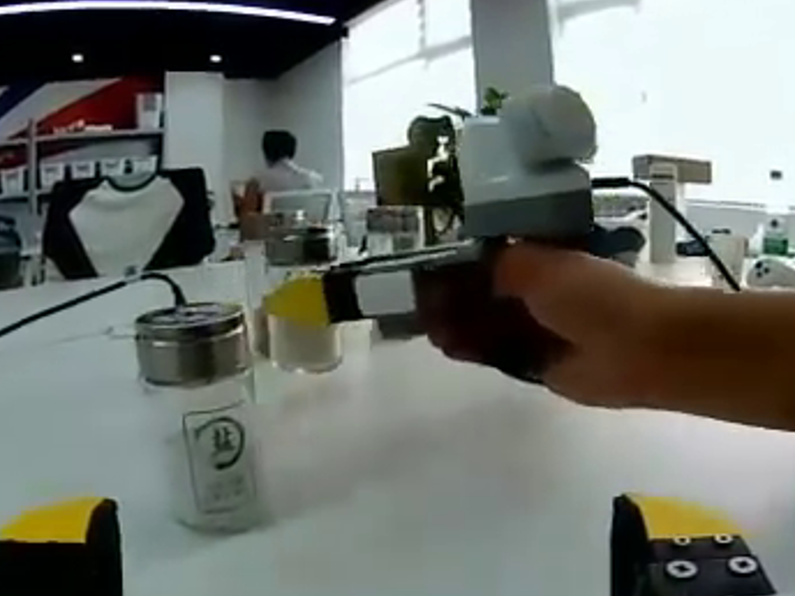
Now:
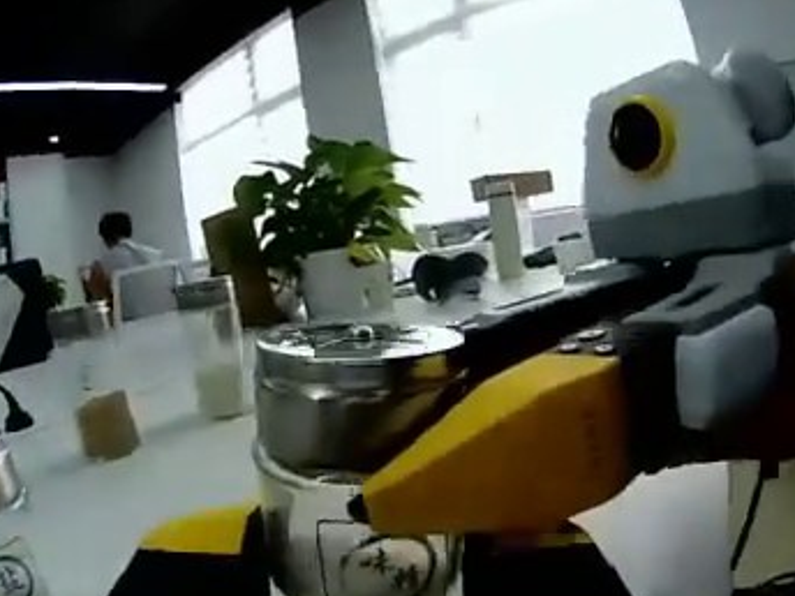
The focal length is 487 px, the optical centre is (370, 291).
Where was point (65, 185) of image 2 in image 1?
[224, 104]
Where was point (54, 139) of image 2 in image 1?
[216, 59]
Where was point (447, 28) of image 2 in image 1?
[622, 1]
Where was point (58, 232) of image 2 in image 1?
[214, 147]
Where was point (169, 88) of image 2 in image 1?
[337, 22]
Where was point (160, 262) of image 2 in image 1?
[317, 188]
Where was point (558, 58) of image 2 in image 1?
[728, 49]
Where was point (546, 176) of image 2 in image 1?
[706, 167]
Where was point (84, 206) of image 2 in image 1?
[241, 126]
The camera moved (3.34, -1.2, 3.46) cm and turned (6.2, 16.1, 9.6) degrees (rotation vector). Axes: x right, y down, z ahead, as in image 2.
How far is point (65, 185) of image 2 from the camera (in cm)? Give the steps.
In image 1: (224, 104)
Lens distortion: too large to triangulate
Depth ≈ 446.2 cm
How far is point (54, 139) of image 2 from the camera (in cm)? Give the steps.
In image 1: (216, 59)
Lens distortion: too large to triangulate
Depth ≈ 430.9 cm
